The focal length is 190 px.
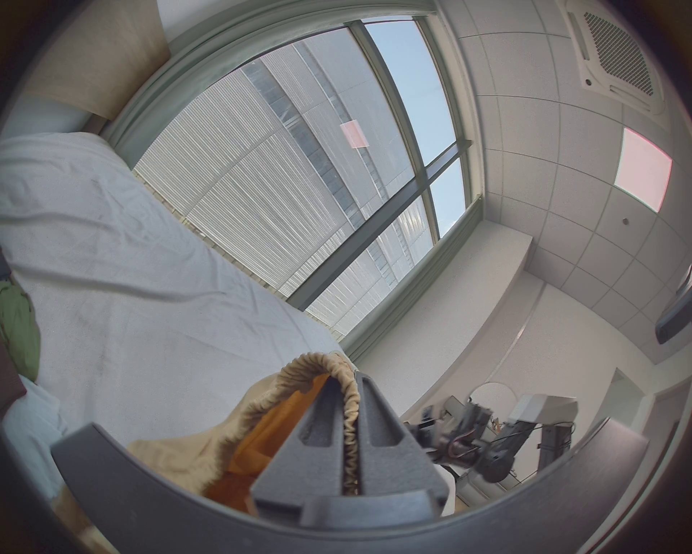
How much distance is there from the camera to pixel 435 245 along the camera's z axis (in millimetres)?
2026

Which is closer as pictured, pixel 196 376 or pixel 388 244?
pixel 196 376

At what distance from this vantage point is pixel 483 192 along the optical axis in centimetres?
196.9

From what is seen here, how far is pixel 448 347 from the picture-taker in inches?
67.75

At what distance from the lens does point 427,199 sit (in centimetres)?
172.5

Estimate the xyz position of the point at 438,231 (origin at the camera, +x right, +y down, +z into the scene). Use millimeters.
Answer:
(1145, -573, 2117)

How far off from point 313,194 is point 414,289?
56.95 inches

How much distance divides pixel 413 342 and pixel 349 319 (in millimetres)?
758

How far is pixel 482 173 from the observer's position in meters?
1.766

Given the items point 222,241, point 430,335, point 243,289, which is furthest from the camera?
point 430,335

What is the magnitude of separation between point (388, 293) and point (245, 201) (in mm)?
1619

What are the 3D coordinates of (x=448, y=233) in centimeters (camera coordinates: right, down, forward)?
(123.0, -53.3, 203.8)

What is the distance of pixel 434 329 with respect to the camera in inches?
74.59

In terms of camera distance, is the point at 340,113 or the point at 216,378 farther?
the point at 340,113

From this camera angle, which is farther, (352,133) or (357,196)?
(357,196)

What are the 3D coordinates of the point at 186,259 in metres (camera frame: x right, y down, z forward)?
(-0.567, -0.066, 0.541)

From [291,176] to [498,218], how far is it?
8.783ft

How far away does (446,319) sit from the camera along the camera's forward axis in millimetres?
1887

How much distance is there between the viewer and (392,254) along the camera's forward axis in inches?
71.15

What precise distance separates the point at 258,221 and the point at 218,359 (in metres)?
0.921

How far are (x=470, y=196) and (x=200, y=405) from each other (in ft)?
10.313

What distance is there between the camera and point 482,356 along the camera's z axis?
80.04 inches

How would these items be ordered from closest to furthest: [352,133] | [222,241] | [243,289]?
[243,289], [222,241], [352,133]
